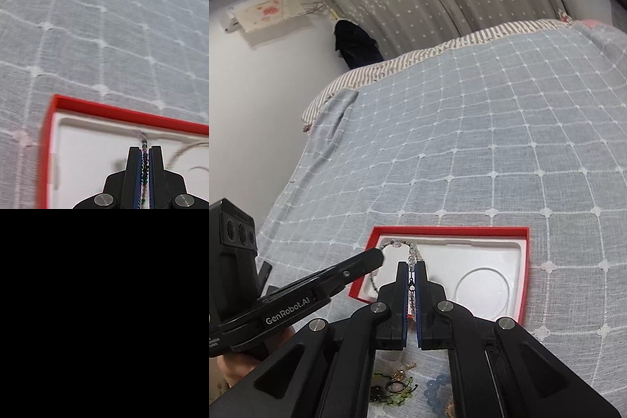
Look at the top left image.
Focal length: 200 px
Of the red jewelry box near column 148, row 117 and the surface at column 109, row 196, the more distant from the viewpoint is the red jewelry box near column 148, row 117.
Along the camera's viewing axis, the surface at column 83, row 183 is 15.0 centimeters out.
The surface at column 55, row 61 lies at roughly 23.9 centimeters from the camera.
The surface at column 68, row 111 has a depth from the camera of 16.4 centimeters.
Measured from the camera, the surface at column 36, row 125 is 19.6 centimeters away.
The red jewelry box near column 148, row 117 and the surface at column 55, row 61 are 11.9 centimeters apart.
